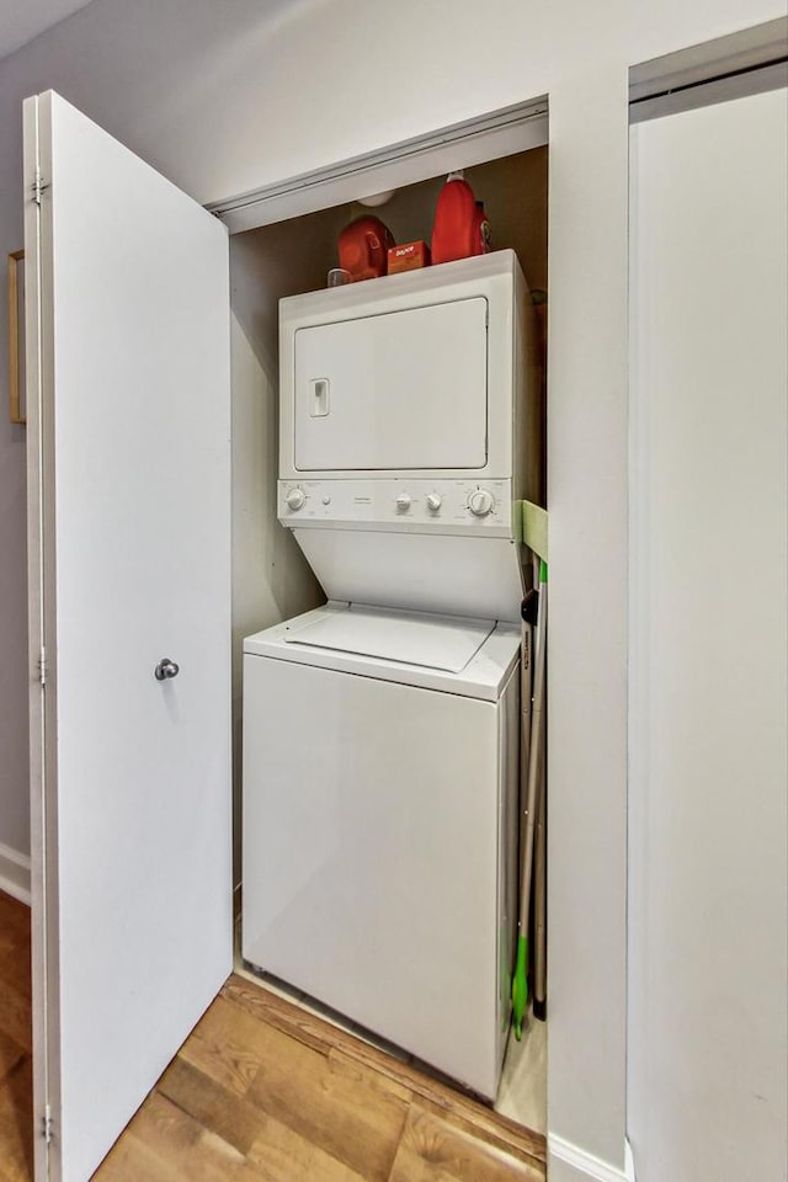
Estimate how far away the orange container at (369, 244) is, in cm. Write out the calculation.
Edge pixels: (365, 215), (365, 279)
Actual size ≈ 18.9 cm
Size in pixels = 279 − 215 = 64 px
Focal length ≈ 520 px
Distance from the camera = focal length × actual size ÷ size in pixels = 520 × 18.9 ÷ 64 = 153.6 cm
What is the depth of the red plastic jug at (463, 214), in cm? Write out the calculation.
Edge pixels: (457, 173), (459, 260)
Actual size ≈ 22.8 cm
Size in pixels = √((459 − 457)² + (260 − 173)²) = 87 px
Distance from the camera = focal length × actual size ÷ size in pixels = 520 × 22.8 ÷ 87 = 136.3 cm
